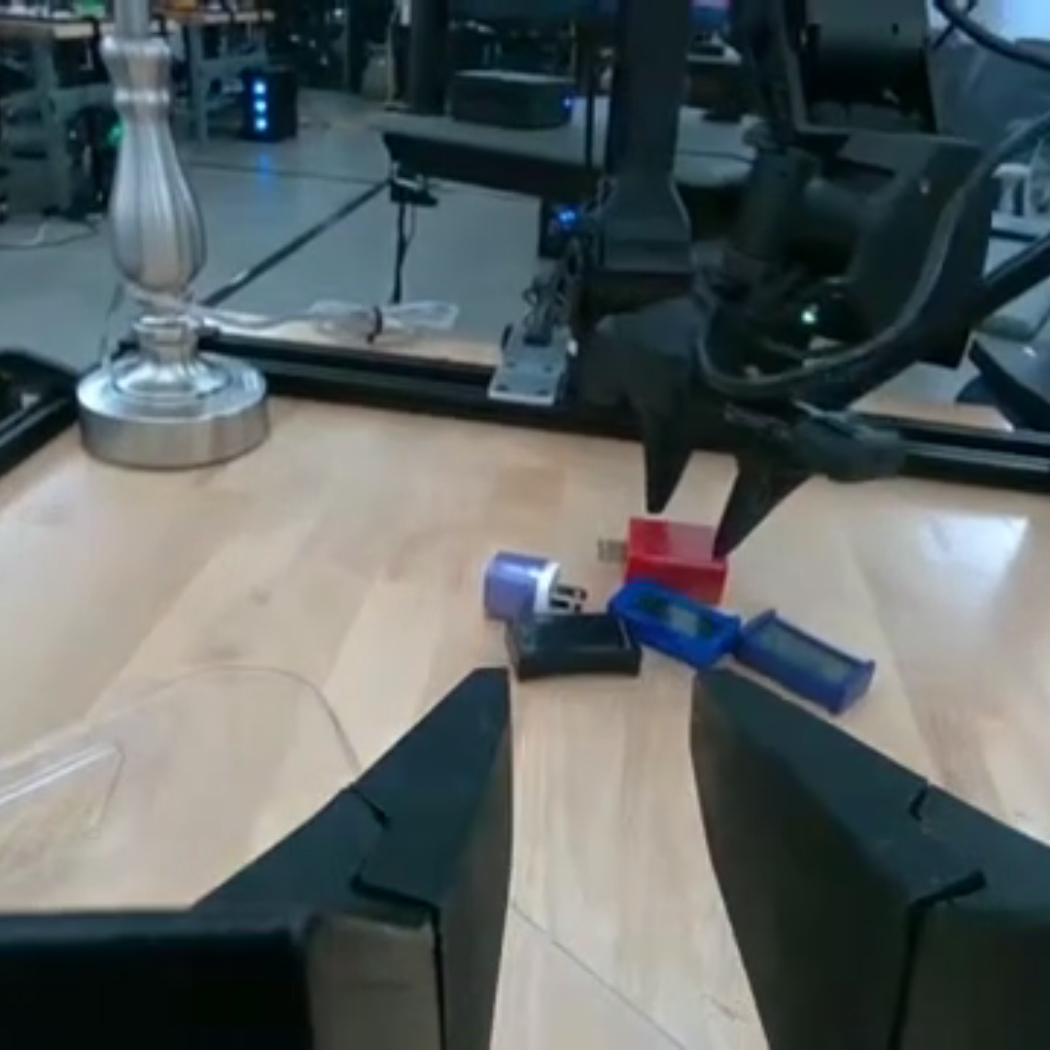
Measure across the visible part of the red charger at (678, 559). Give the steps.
Real size ≈ 5.7 cm
Edges: (624, 551), (727, 568)
Size in pixels = √((727 − 624)² + (568 − 551)²) = 104 px
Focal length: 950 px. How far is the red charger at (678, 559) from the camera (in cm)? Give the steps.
Distance = focal length × real size / size in pixels = 950 × 5.7 / 104 = 52.1 cm
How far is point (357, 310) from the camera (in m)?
0.836
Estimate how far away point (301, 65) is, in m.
5.705
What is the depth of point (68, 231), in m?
4.106
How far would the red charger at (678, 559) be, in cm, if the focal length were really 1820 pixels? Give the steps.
Distance = focal length × real size / size in pixels = 1820 × 5.7 / 104 = 99.8 cm
